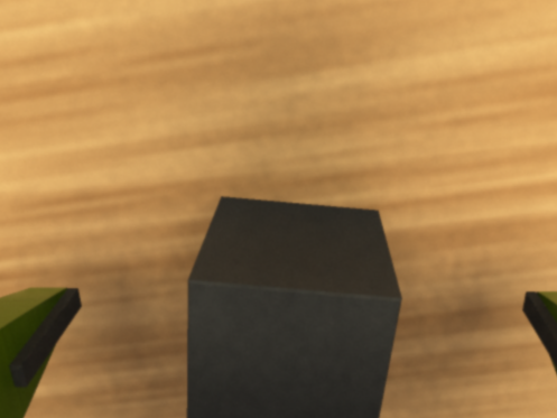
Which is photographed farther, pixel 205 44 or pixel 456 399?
pixel 456 399

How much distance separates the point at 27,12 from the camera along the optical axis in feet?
0.340

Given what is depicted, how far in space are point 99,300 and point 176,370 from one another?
1.04 inches

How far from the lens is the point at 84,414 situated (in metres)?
0.146

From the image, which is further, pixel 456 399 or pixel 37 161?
pixel 456 399

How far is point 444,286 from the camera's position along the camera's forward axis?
0.124 meters

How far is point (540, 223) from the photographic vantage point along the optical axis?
0.115 metres

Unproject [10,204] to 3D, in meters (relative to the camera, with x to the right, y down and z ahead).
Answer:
(-0.059, -0.001, 0.121)

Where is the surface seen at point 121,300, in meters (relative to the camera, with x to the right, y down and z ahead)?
(-0.037, 0.022, 0.130)

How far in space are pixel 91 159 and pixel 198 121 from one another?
25 millimetres

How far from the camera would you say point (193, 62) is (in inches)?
4.15

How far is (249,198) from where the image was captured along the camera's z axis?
0.382 ft

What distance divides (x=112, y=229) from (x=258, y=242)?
0.134 ft

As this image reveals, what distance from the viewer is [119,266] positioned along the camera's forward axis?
0.414 feet

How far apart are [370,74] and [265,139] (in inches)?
0.99

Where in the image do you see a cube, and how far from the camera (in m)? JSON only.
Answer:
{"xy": [290, 326], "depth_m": 0.089}

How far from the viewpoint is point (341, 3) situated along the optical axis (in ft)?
0.325
